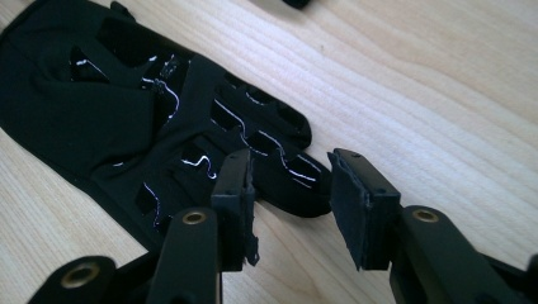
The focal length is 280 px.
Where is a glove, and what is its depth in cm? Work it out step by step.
Position in the image: (127, 110)
Edge pixels: (111, 213), (204, 57)
Size in pixels = √((204 - 111)² + (213 - 57)²) = 182 px
Actual size ≈ 9.7 cm
Depth = focal length · actual size / size in pixels = 280 · 9.7 / 182 = 14.9 cm
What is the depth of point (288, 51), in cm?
16.2
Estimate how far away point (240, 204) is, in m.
0.071
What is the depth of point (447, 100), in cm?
14.4
